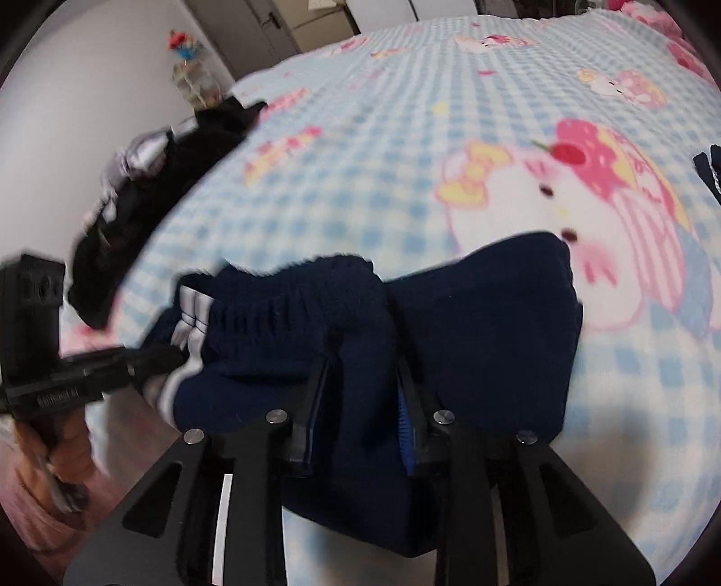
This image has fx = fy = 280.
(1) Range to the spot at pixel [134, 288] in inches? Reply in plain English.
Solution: The spot at pixel [134, 288] is at a depth of 10.2 inches.
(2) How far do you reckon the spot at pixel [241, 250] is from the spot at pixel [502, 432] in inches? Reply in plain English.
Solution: As the crow flies, the spot at pixel [241, 250] to the spot at pixel [502, 432] is 8.6 inches.
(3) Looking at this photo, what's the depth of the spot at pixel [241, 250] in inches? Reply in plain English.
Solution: The range from the camera to the spot at pixel [241, 250] is 8.5 inches.
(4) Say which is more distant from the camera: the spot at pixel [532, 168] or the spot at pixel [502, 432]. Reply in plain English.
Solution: Ranking the spot at pixel [532, 168] and the spot at pixel [502, 432] by depth, the farther comes out as the spot at pixel [532, 168].
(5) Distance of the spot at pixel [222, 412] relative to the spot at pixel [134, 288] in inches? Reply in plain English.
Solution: A string stretched from the spot at pixel [134, 288] to the spot at pixel [222, 412] would measure 10.1 inches.
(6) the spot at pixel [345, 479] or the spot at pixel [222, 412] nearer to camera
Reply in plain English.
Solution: Of the spot at pixel [345, 479] and the spot at pixel [222, 412], the one in front from the camera's view is the spot at pixel [345, 479].
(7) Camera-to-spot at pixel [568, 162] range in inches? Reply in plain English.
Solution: The spot at pixel [568, 162] has a depth from the camera of 5.6 inches.
